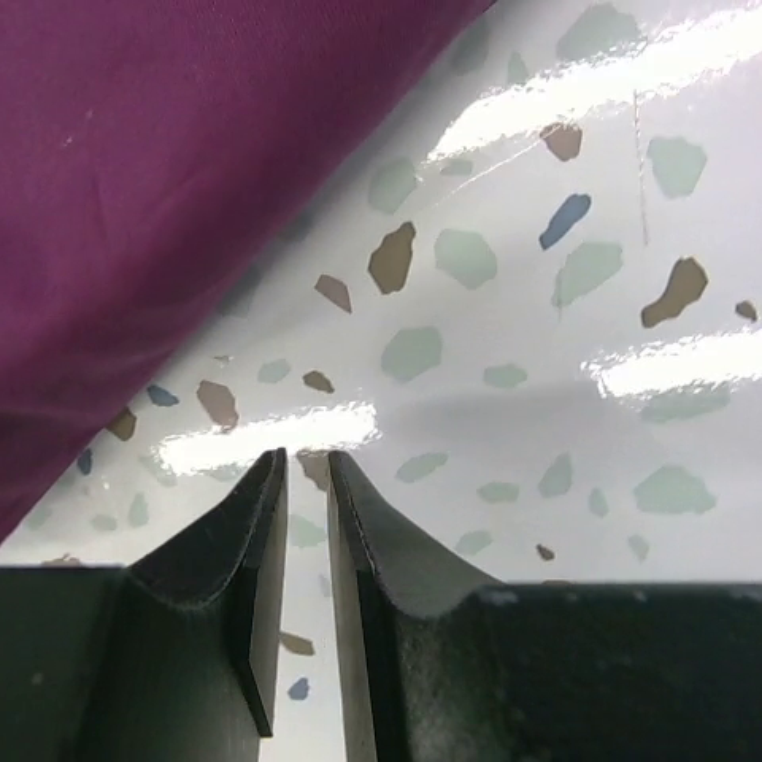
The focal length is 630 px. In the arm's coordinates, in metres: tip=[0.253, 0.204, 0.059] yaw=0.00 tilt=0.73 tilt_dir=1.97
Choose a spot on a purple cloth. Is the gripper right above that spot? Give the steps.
Purple cloth: at (35, 183)
Where the gripper would land: (357, 417)
Gap right in the image ≈ -0.052 m
Gap up in the image ≈ 0.064 m
Image right, in the arm's axes = (cos(yaw), sin(yaw)) = (cos(0.00), sin(0.00)) = (1.000, 0.000)
Image up, in the arm's axes = (-sin(yaw), cos(yaw)) = (0.000, 1.000)
Move = gap right · image right + gap up · image up = -0.052 · (1.000, 0.000) + 0.064 · (0.000, 1.000) = (-0.052, 0.064) m
Goal = tip + move = (0.253, 0.204) + (-0.052, 0.064) = (0.201, 0.268) m
Distance to move = √((-0.052)² + 0.064²) = 0.082 m
Lined up (within 0.02 m)? 0.082 ≥ 0.02, so no
